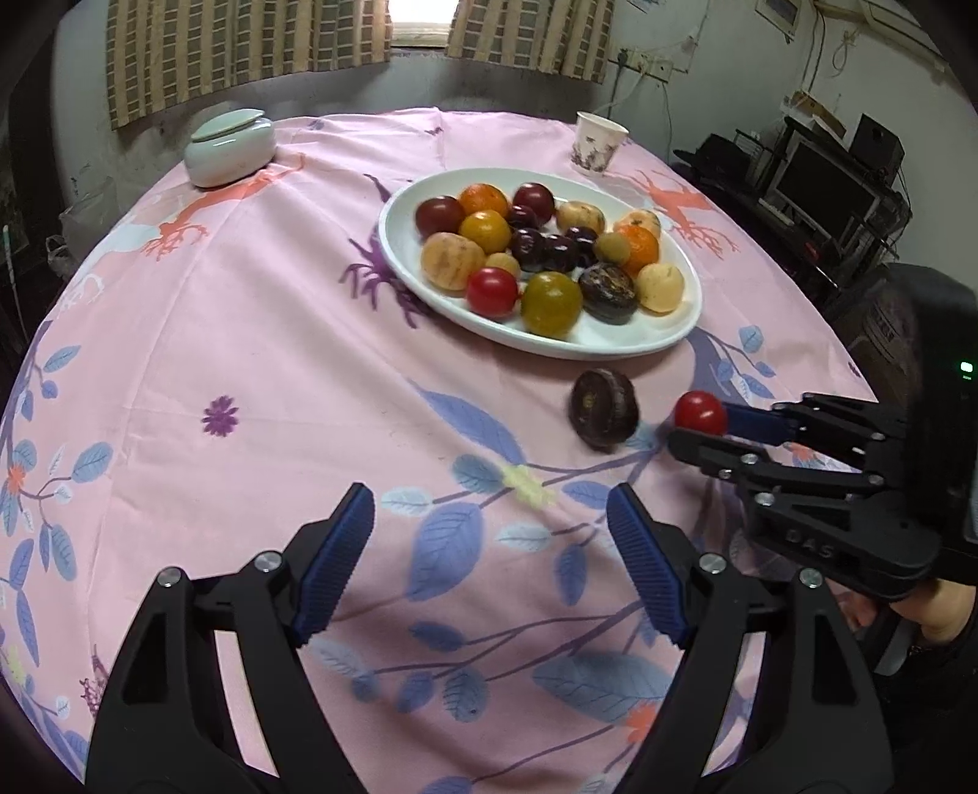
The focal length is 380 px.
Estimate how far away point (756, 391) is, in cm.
24.4
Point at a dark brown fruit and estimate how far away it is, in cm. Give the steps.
Pixel: (602, 409)
Endpoints: (592, 370), (612, 446)
Size in pixels = √((612 − 592)² + (446 − 370)²) = 79 px
Actual size ≈ 4.0 cm
Depth = focal length × actual size ÷ size in pixels = 380 × 4.0 ÷ 79 = 19.2 cm
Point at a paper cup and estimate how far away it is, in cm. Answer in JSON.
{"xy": [599, 136], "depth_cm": 39.6}
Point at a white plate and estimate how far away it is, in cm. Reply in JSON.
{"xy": [405, 238], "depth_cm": 25.3}
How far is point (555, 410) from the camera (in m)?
0.21
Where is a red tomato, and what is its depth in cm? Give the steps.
Pixel: (494, 291)
Endpoints: (466, 292), (518, 292)
Size in pixels = 518 − 466 = 52 px
Actual size ≈ 3.1 cm
Depth = focal length × actual size ÷ size in pixels = 380 × 3.1 ÷ 52 = 22.7 cm
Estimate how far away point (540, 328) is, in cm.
21.3
